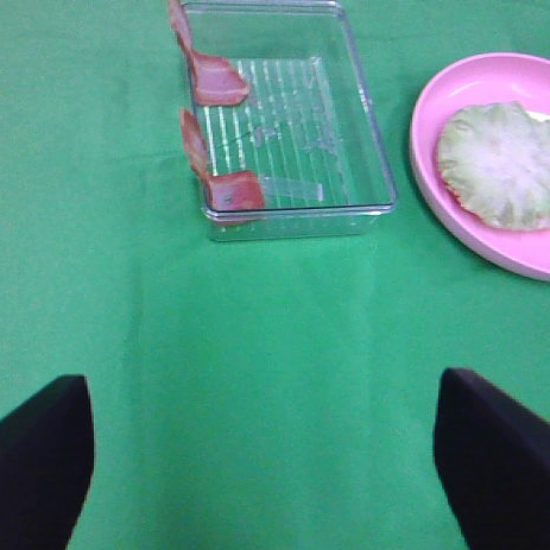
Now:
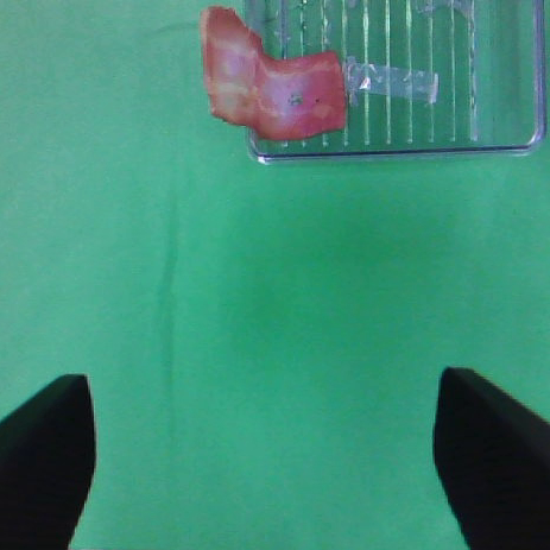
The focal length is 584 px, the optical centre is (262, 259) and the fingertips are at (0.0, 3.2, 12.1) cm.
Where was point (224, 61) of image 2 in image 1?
[193, 142]
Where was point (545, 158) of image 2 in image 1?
[401, 237]
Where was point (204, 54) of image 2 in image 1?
[183, 134]
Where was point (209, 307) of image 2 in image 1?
[170, 341]
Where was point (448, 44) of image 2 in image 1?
[324, 168]
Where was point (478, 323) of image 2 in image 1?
[378, 343]
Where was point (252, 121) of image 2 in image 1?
[208, 185]
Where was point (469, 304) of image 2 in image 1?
[369, 330]
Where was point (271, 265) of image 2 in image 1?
[217, 309]
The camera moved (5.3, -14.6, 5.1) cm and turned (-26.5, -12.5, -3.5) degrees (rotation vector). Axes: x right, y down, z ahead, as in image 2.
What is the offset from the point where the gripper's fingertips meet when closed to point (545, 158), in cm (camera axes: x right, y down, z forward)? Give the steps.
In image 1: (401, 237)
Lens distortion: small
Corrected for the turn = (401, 237) rotated by (26.5, 12.5, 3.5) degrees = (590, -61)
Disparity in y = -61 − 158 = -219 px
Pixels from centre = -61 − 259 = -320 px
Depth = (focal length × move down − pixels from centre × move ahead) ÷ disparity = (584 × (-14.6) − (-320) × 5.1) ÷ (-219) = (-8526.4 − (-1632)) ÷ (-219) = -6894.4 ÷ (-219) = 31.5 cm
Right of the camera ≈ 15.1 cm
Down from the camera ≈ -5.4 cm
Offset = (right, down, depth) − fingertips = (15.1, -5.4, 31.5) − (0.0, 3.2, 12.1) = (15.1, -8.6, 19.4) cm
Between the fingers? no
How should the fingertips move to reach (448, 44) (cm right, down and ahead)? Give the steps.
In image 1: (324, 168)
Lens distortion: small
Corrected for the turn = (324, 168) rotated by (26.5, 12.5, 3.5) degrees = (507, -162)
Disparity in y = -162 − 44 = -206 px
Pixels from centre = -162 − 259 = -421 px
Depth = (focal length × move down − pixels from centre × move ahead) ÷ disparity = (584 × (-14.6) − (-421) × 5.1) ÷ (-206) = (-8526.4 − (-2147.1)) ÷ (-206) = -6379.3 ÷ (-206) = 31.0 cm
Right of the camera ≈ 9.7 cm
Down from the camera ≈ -11.3 cm
Offset = (right, down, depth) − fingertips = (9.7, -11.3, 31.0) − (0.0, 3.2, 12.1) = (9.7, -14.5, 18.9) cm
Between the fingers? no
